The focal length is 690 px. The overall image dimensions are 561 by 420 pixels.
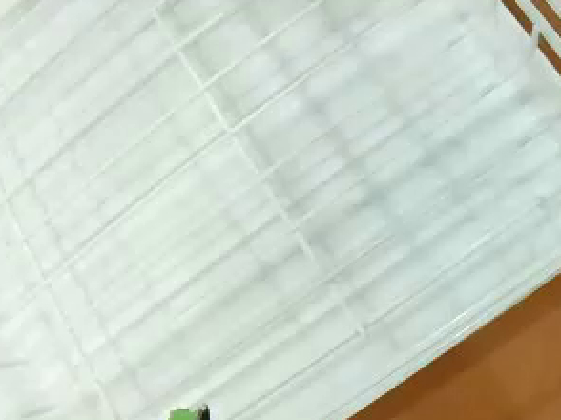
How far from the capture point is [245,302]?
0.31 metres

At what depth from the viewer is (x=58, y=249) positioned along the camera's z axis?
1.122 feet

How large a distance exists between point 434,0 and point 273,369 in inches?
7.14

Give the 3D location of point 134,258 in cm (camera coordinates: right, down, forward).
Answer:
(-7.0, 2.3, 32.8)

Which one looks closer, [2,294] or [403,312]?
[403,312]

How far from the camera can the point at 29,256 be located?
34.7 centimetres

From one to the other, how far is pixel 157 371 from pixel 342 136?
0.14 meters

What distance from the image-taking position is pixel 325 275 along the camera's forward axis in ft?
0.98

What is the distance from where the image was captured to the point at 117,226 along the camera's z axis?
33.3 centimetres

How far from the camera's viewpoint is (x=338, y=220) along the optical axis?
30.1 cm

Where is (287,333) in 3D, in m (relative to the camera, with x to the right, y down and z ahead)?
(0.002, 0.054, 0.301)

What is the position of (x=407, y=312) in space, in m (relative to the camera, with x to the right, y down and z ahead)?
(0.053, 0.043, 0.286)

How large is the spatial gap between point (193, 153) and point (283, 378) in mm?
112

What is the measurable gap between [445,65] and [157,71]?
0.14 metres

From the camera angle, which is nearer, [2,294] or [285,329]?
[285,329]

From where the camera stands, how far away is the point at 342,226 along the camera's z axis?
11.81 inches

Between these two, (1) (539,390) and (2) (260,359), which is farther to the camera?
(2) (260,359)

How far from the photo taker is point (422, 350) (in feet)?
0.89

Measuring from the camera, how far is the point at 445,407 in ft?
0.90

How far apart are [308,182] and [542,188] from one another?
0.10 metres

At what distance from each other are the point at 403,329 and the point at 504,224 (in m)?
0.06

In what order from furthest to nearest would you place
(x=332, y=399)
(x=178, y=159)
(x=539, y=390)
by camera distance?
(x=178, y=159) → (x=332, y=399) → (x=539, y=390)

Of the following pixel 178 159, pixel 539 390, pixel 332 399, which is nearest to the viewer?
pixel 539 390
